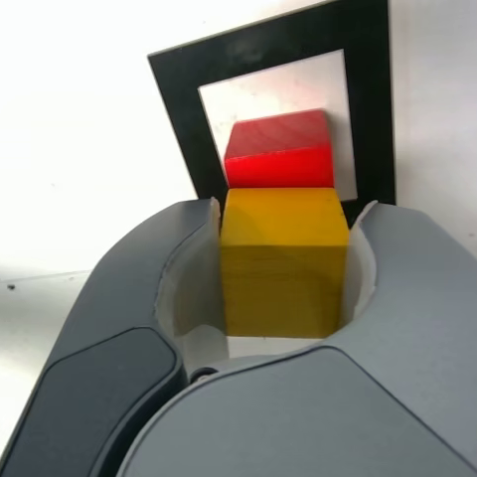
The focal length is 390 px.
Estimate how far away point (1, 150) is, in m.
0.204
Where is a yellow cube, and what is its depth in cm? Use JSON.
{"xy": [284, 236], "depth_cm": 11.8}
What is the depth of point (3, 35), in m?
0.169
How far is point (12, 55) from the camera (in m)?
0.173
